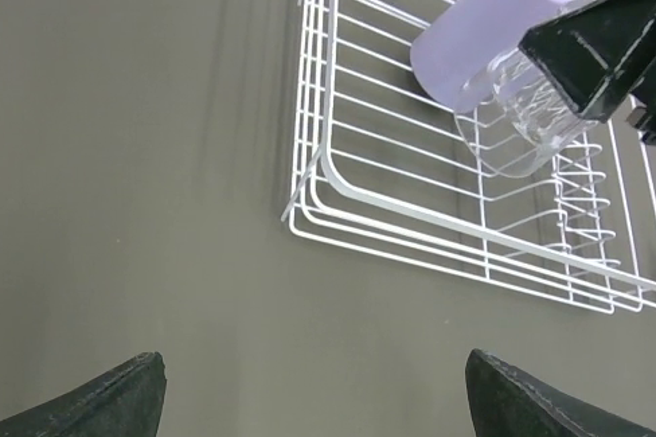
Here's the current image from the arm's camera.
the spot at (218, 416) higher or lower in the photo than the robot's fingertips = lower
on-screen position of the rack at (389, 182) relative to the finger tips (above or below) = above
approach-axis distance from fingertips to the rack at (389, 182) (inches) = 12.0
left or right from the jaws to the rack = right
